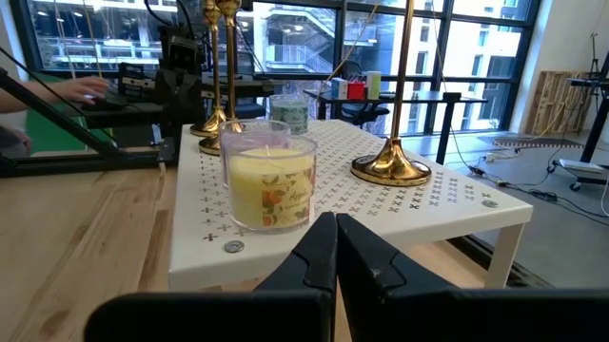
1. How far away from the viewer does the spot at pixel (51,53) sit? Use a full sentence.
Measured from the camera, the spot at pixel (51,53) is 3.009 metres away.
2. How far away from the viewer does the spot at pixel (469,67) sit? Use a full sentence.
Measured from the camera, the spot at pixel (469,67) is 4.597 metres away.
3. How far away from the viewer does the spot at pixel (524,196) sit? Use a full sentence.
Measured from the camera, the spot at pixel (524,196) is 2.695 metres away.
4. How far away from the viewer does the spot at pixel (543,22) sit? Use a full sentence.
Measured from the camera, the spot at pixel (543,22) is 4.359 metres away.
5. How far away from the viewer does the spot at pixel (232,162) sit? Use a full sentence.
Measured from the camera, the spot at pixel (232,162) is 0.167 metres away.
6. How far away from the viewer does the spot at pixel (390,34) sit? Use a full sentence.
Measured from the camera, the spot at pixel (390,34) is 4.065 metres away.
